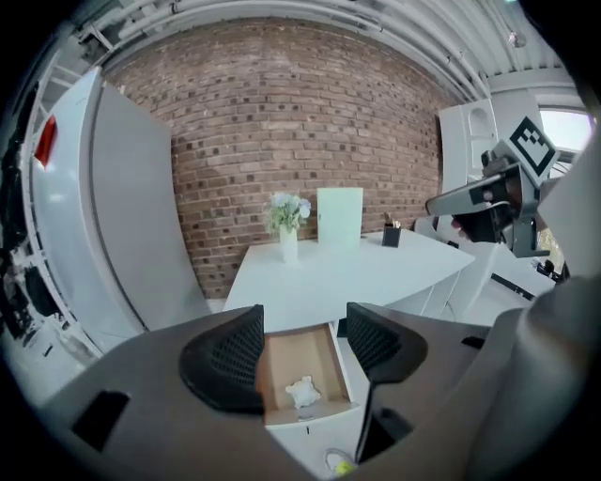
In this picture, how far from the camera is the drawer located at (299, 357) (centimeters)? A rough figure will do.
In camera coordinates, the drawer located at (299, 357) has a depth of 43 cm.

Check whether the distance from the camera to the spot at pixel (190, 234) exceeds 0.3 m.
yes

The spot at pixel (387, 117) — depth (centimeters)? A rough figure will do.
Seen from the camera, the spot at pixel (387, 117) lies at a depth of 76 cm.

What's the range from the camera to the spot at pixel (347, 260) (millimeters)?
The spot at pixel (347, 260) lies at roughly 616 mm from the camera.

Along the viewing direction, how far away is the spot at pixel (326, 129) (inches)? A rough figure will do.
Seen from the camera, the spot at pixel (326, 129) lies at a depth of 29 in.

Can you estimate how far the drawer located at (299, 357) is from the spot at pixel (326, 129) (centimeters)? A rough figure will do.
The actual distance between the spot at pixel (326, 129) and the drawer located at (299, 357) is close to 115 cm.

